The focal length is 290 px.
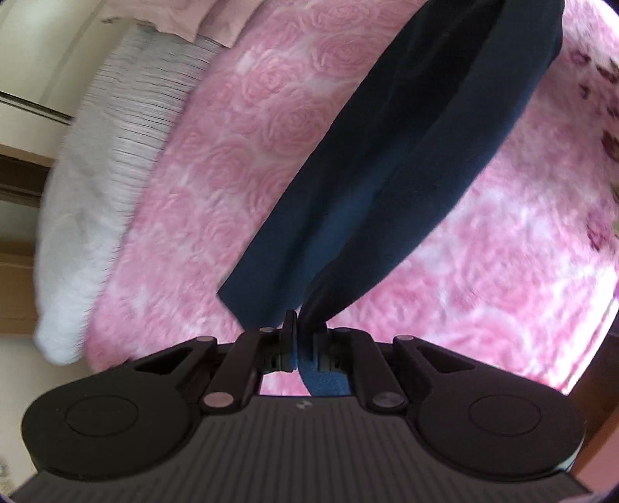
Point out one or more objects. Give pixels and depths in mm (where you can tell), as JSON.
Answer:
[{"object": "navy garment", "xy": [387, 174]}, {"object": "pink rose-pattern bed cover", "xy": [240, 163], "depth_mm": 464}]

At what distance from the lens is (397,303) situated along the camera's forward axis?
31.9cm

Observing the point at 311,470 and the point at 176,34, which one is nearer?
the point at 311,470

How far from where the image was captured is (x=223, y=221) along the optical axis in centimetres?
46.3

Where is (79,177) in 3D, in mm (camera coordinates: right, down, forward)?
(-520, -168, 477)

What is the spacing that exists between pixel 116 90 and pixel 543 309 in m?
0.837

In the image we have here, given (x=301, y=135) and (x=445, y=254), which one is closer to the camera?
(x=445, y=254)

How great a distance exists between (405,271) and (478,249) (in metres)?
0.091

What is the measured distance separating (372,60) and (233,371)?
1.618 feet

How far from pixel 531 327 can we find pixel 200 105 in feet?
2.268

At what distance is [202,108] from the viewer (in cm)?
52.2

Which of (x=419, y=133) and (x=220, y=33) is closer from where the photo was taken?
(x=419, y=133)

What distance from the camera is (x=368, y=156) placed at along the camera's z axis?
0.333 m

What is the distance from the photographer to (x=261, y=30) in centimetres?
49.0

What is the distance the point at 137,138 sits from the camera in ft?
1.626

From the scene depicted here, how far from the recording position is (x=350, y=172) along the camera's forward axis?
1.121 feet

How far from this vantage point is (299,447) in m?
0.047

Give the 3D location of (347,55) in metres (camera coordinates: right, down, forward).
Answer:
(0.066, -0.343, 0.413)
